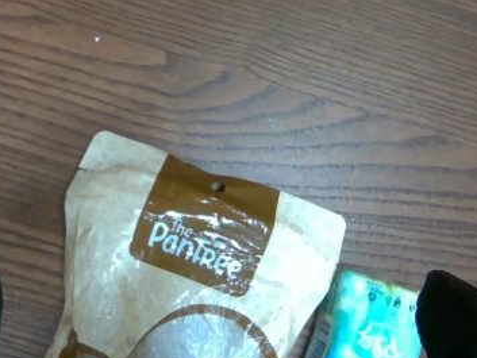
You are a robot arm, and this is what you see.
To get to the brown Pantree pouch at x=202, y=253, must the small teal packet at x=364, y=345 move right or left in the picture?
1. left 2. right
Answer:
1
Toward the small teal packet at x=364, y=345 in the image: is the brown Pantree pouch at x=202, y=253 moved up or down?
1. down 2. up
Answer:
1
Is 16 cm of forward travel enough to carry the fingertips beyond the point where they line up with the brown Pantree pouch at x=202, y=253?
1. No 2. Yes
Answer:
2
